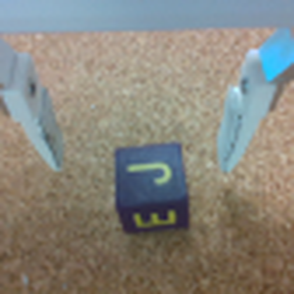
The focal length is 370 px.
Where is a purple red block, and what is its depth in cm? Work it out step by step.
Position in the image: (152, 190)
Edge pixels: (147, 148), (155, 229)
Span in pixels = √((155 − 147)² + (229 − 148)²) = 81 px
Real span ≈ 4.3 cm
Depth = focal length × real span ÷ span in pixels = 370 × 4.3 ÷ 81 = 19.6 cm
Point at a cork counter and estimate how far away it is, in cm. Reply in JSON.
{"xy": [148, 61], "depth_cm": 28.3}
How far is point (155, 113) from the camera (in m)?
0.255
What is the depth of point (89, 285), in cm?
19.5
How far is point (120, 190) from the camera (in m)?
0.185
